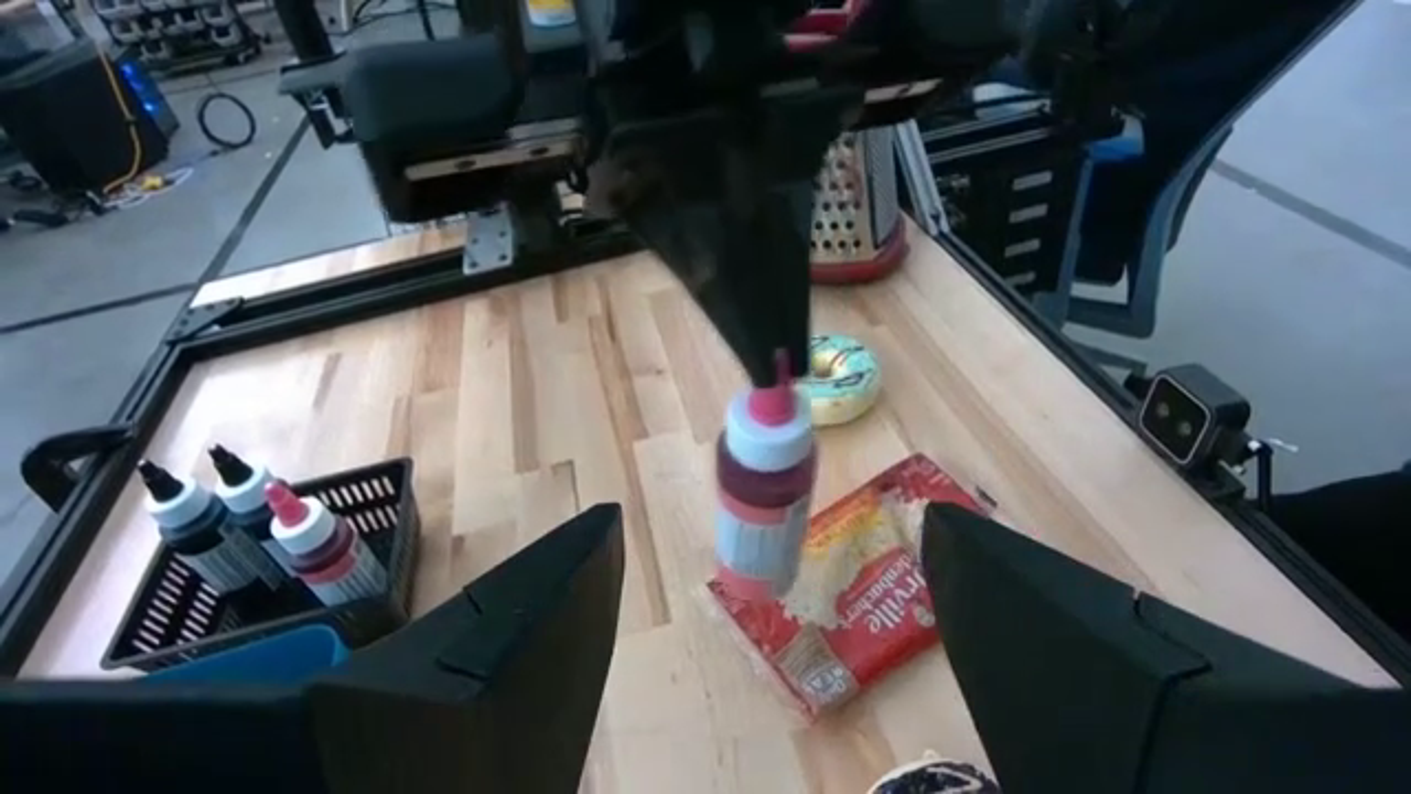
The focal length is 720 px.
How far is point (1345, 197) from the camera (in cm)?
220.1
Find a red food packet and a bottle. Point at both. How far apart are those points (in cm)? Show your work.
Red food packet: pixel (841, 631), depth ≈ 36.6 cm
Bottle: pixel (340, 570), depth ≈ 38.6 cm
Offset across the image ≈ 26.9 cm
Depth offset = 38.6 − 36.6 = 2.0 cm
Total distance = √(offset across the image² + depth offset²) = √(26.9² + 2.0²) = 27.0 cm
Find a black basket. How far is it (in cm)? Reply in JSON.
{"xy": [168, 625], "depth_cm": 41.4}
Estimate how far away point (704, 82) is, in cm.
18.4
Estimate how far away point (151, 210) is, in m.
3.640
